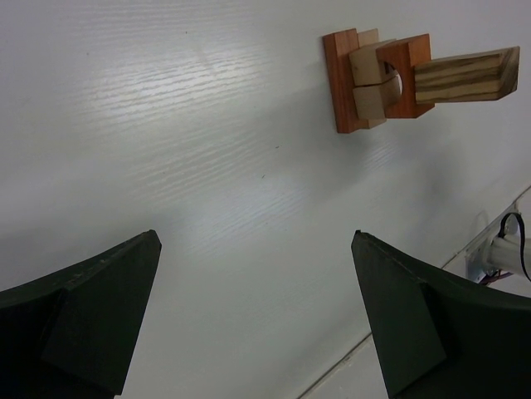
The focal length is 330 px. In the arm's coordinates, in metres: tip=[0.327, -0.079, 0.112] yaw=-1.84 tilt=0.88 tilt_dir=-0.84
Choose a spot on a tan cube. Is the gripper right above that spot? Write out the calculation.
Tan cube: pixel (373, 99)
Spot straight below the gripper: (177, 205)
Gap right in the image ≈ 0.169 m
Gap up in the image ≈ 0.082 m
Image right, in the arm's axes = (cos(yaw), sin(yaw)) = (cos(-1.84), sin(-1.84)) = (-0.266, -0.964)
Image up, in the arm's axes = (-sin(yaw), cos(yaw)) = (0.964, -0.266)
Move = gap right × image right + gap up × image up = 0.169 × (-0.266, -0.964) + 0.082 × (0.964, -0.266) = (0.034, -0.185) m
Target = tip + move = (0.327, -0.079) + (0.034, -0.185) = (0.361, -0.264) m
Length of the move = √(0.034² + (-0.185)²) = 0.188 m
Lined up (within 0.02 m)? 0.188 ≥ 0.02, so no
